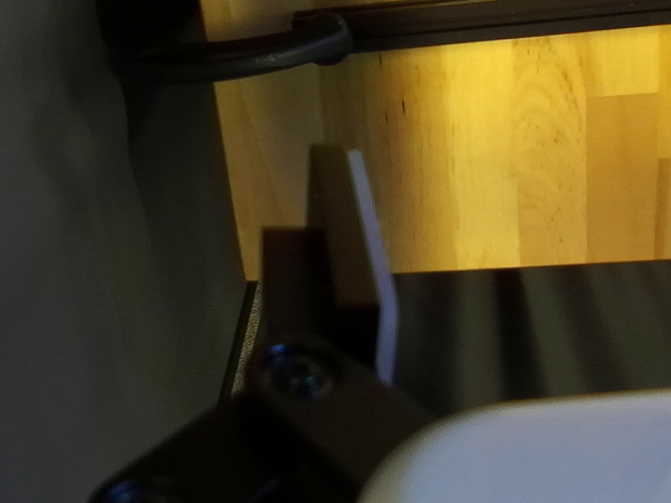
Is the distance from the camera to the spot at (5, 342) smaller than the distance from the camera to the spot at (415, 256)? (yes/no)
Yes
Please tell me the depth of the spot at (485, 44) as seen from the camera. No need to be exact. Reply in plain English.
I'd estimate 51 cm.
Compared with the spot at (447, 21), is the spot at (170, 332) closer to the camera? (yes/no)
No
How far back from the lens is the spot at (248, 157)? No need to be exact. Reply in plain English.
55 cm.
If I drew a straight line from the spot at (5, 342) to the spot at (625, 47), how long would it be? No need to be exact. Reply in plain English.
I'd say 34 cm.
